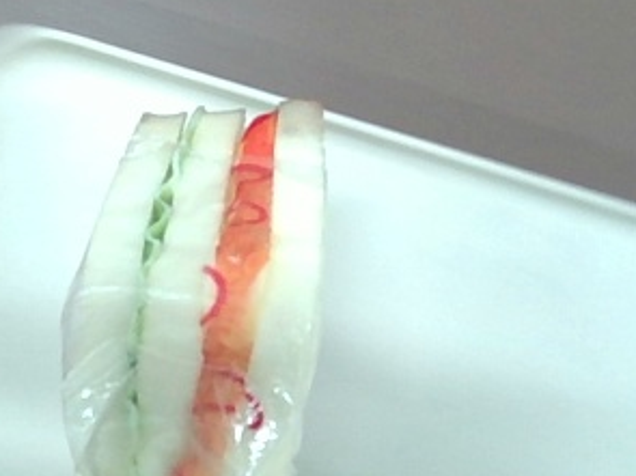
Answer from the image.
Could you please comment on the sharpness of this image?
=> The image is rather soft and slightly blurry, with little fine detail.
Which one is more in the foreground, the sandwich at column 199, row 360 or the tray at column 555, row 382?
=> the sandwich
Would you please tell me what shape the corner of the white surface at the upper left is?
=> Rounded
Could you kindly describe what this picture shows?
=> A plastic-wrapped sandwich with green and orange-red fillings lies on a white tray-like surface, with a grey-brown area behind it.
